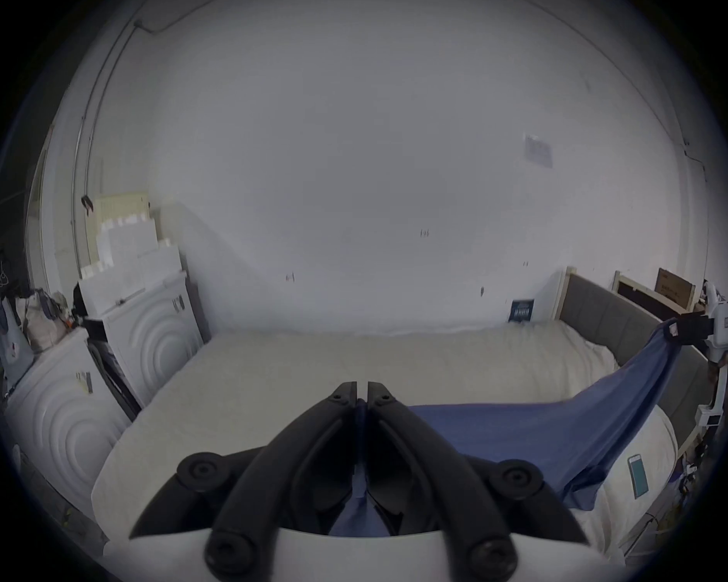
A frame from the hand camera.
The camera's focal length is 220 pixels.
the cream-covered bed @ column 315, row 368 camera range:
78.2 centimetres
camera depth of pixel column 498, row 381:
65.5 centimetres
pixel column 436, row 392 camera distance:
64.9 centimetres
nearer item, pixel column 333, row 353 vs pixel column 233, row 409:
Pixel column 233, row 409
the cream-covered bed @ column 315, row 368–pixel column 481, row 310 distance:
88.6 centimetres
